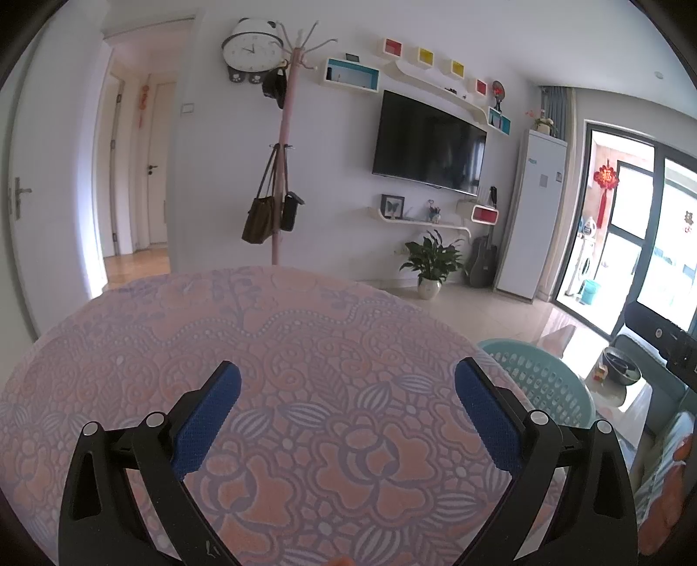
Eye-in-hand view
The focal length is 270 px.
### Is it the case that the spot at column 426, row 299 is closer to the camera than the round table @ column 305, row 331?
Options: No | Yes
No

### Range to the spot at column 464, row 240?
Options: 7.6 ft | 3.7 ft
7.6 ft

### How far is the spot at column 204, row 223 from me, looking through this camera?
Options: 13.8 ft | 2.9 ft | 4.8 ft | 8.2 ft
4.8 ft

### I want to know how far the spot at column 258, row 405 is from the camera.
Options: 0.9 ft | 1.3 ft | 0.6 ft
0.6 ft

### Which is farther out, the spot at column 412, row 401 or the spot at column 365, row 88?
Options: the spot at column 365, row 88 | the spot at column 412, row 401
the spot at column 365, row 88

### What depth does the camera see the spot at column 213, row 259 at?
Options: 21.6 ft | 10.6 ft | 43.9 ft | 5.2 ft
5.2 ft

